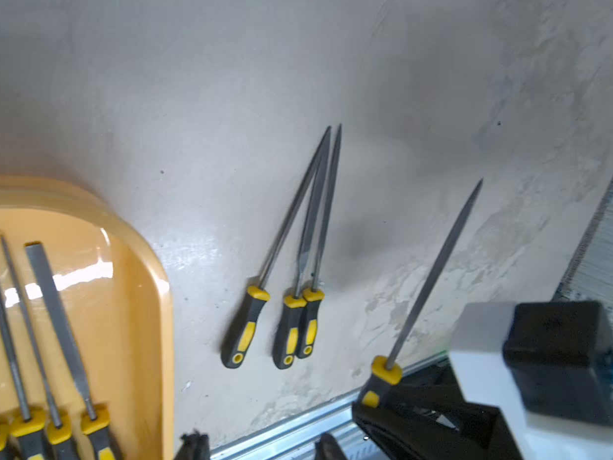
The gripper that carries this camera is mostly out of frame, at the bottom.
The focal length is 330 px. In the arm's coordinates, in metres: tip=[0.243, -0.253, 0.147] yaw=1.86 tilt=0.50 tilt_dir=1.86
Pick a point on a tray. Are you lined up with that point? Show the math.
Tray: at (114, 284)
Where the gripper would land: (159, 259)
Offset right in the image ≈ -0.027 m
Offset up in the image ≈ -0.009 m
Image right, in the arm's axes = (cos(yaw), sin(yaw)) = (cos(1.86), sin(1.86)) = (-0.285, 0.958)
Image up, in the arm's axes = (-sin(yaw), cos(yaw)) = (-0.958, -0.285)
Move = offset right × image right + offset up × image up = -0.027 × (-0.285, 0.958) + (-0.009) × (-0.958, -0.285) = (0.016, -0.023) m
New position = tip + move = (0.243, -0.253) + (0.016, -0.023) = (0.259, -0.276) m
Distance to move = √(0.016² + (-0.023)²) = 0.028 m
Lined up (within 0.02 m)? 0.028 ≥ 0.02, so no
